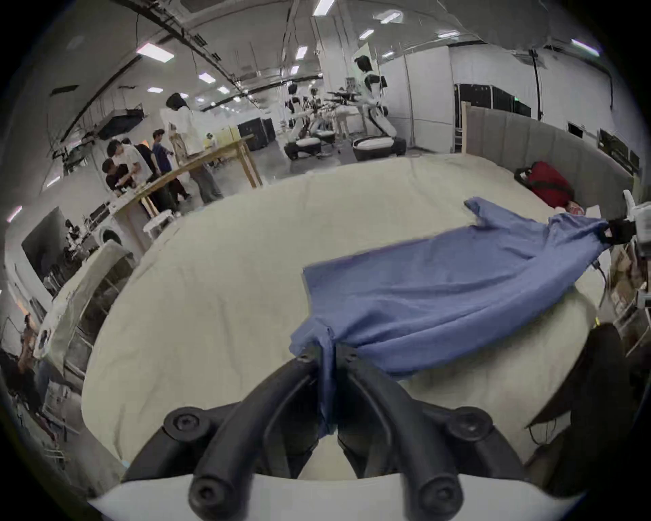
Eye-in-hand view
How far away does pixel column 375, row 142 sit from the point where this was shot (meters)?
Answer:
2.123 meters
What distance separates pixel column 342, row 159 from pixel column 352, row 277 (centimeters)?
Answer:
296.0 centimeters
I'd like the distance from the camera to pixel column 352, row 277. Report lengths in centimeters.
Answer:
32.9 centimeters
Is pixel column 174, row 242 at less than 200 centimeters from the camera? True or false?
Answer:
true
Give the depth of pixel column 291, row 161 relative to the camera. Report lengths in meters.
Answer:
3.439 meters
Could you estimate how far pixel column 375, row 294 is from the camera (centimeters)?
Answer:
28.2 centimeters
